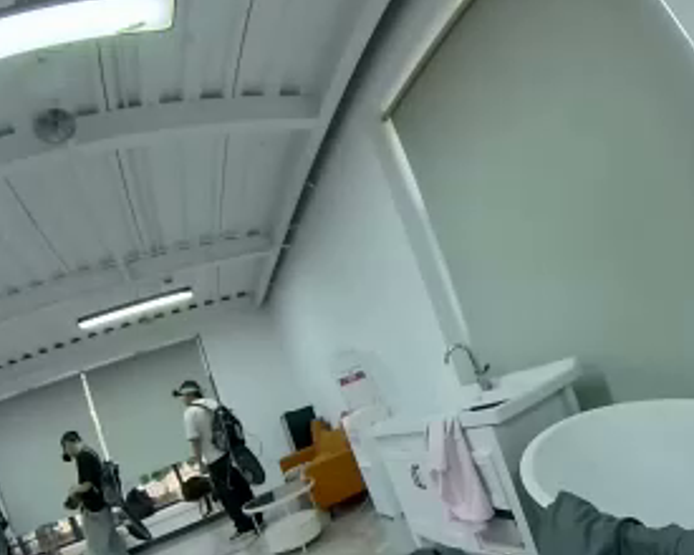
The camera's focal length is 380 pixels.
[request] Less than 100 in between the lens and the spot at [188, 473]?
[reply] Nope
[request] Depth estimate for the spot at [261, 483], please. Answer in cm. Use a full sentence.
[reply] The distance from the camera to the spot at [261, 483] is 373.6 cm.
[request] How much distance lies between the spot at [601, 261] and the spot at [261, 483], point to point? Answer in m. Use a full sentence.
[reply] The spot at [261, 483] lies at a distance from the spot at [601, 261] of about 3.852 m.
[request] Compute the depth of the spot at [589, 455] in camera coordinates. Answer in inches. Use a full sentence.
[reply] The spot at [589, 455] sits 33.9 in from the camera.
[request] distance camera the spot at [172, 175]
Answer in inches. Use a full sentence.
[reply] The distance from the camera to the spot at [172, 175] is 116.4 in.
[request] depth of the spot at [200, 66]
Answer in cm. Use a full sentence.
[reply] Measured from the camera, the spot at [200, 66] is 216.7 cm away.
